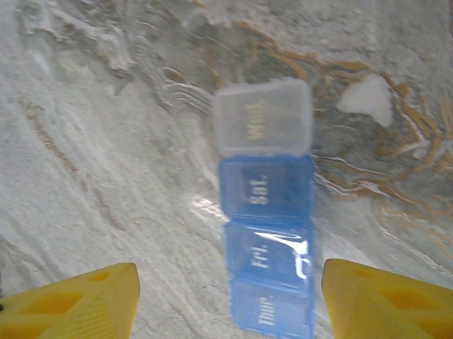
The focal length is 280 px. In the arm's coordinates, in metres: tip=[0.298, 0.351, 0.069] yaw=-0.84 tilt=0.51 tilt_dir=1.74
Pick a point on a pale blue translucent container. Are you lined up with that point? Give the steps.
Pale blue translucent container: at (268, 243)
Where the gripper would land: (257, 241)
Error right in the image ≈ 0.005 m
Error up in the image ≈ 0.001 m
Image right, in the arm's axes = (cos(yaw), sin(yaw)) = (cos(-0.84), sin(-0.84)) = (0.667, -0.745)
Image up, in the arm's axes = (-sin(yaw), cos(yaw)) = (0.745, 0.667)
Move = error right × image right + error up × image up = 0.005 × (0.667, -0.745) + 0.001 × (0.745, 0.667) = (0.004, -0.003) m
Target = tip + move = (0.298, 0.351) + (0.004, -0.003) = (0.302, 0.348) m
Distance to move = √(0.004² + (-0.003)²) = 0.005 m
Lined up (within 0.02 m)? 0.005 < 0.02, so yes
